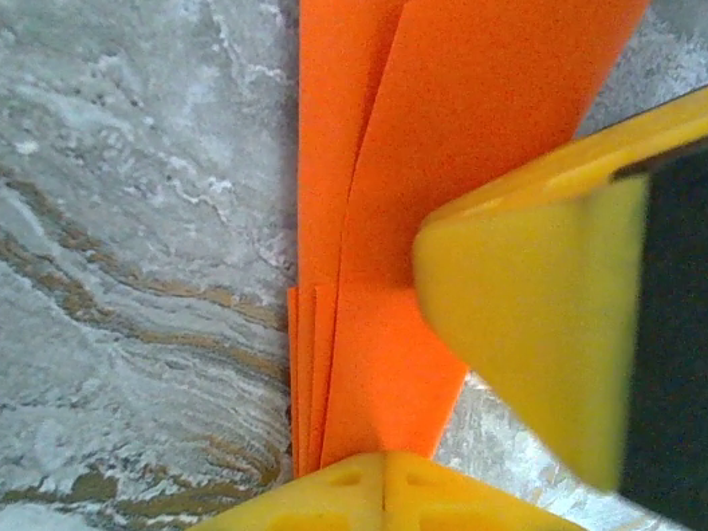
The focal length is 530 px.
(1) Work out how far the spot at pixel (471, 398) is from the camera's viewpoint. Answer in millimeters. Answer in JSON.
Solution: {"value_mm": 102}
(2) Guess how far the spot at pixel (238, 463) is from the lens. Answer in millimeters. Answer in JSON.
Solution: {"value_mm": 80}
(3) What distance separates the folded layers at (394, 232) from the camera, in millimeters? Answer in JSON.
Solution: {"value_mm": 85}
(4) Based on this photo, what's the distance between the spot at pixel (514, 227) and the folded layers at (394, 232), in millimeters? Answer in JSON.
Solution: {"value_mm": 27}
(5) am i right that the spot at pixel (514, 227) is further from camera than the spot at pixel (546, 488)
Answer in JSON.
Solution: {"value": false}
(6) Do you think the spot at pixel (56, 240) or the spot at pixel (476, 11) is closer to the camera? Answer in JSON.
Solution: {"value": "spot at pixel (56, 240)"}
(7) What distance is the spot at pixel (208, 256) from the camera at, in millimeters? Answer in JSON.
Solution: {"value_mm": 74}
